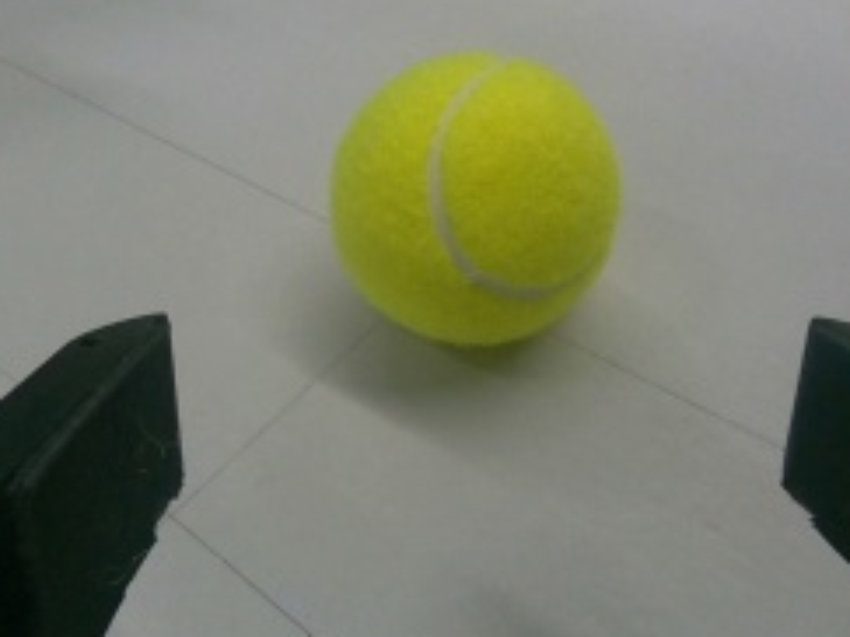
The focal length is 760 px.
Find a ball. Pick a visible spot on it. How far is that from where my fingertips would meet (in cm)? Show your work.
Where the fingertips would meet: pixel (471, 362), depth ≈ 11.2 cm
Ball: pixel (477, 197), depth ≈ 14.8 cm
Forward = object depth - fingertip depth = 14.8 - 11.2 = 3.6 cm
Right of the fingertips ≈ 0.4 cm
Down from the fingertips ≈ -3.0 cm
Straight-line distance = √(forward² + right² + down²) = √(3.6² + 0.4² + (-3.0)²) = 4.7 cm
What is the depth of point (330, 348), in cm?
19.6
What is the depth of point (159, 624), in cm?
14.9
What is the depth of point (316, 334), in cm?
19.9
